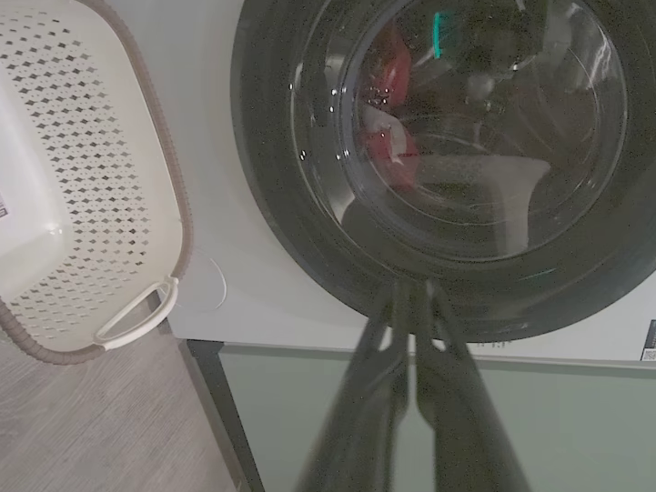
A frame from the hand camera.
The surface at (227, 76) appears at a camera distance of 0.540 m.
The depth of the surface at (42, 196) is 0.591 m.
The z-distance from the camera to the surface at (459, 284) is 0.532 m.
